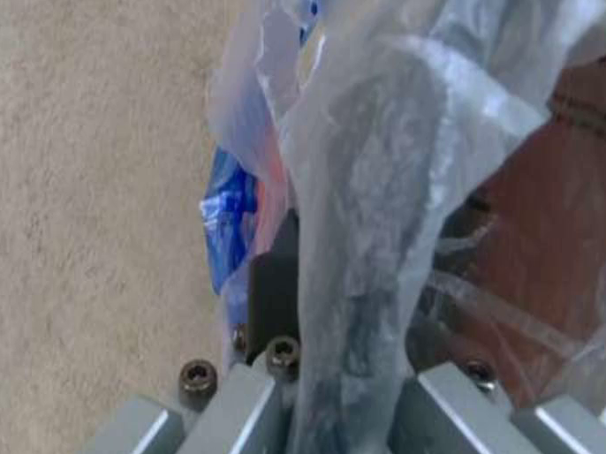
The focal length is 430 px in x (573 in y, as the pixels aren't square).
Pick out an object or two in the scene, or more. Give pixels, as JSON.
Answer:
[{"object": "bag", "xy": [372, 147]}, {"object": "red wall", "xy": [584, 219]}]

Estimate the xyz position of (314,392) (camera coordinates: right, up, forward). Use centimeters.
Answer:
(0.2, -2.6, 8.9)

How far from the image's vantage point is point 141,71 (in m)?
0.420

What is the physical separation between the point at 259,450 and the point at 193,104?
383 mm

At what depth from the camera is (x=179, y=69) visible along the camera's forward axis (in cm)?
42.9

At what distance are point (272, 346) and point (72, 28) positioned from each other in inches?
16.23

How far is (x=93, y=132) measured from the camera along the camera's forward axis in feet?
1.332

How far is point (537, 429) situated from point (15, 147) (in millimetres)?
452

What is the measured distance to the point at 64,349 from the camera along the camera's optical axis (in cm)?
38.6

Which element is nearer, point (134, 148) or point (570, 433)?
point (570, 433)

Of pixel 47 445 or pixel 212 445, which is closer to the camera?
pixel 212 445

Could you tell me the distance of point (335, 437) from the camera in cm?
8.8

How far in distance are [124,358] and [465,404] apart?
37.8cm

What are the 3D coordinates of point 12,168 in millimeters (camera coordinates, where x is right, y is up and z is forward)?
(-277, 42, 389)

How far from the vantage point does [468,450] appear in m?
0.077

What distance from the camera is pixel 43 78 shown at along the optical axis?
0.401 metres

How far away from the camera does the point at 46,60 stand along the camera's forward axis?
1.321 feet
